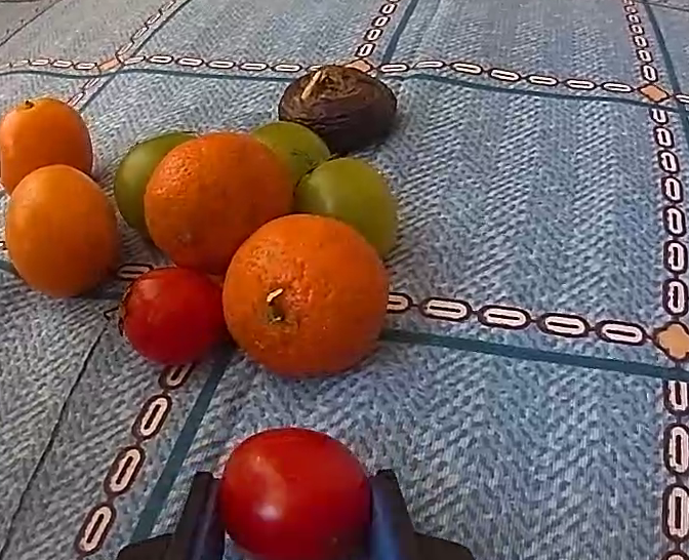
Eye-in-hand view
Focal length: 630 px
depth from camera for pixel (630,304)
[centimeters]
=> 15.9 centimeters
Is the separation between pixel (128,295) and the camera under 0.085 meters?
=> No
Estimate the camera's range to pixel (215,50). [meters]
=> 0.285 meters
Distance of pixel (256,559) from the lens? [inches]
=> 4.1 inches
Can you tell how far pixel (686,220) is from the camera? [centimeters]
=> 17.8 centimeters
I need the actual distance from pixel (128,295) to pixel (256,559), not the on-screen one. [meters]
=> 0.076 meters
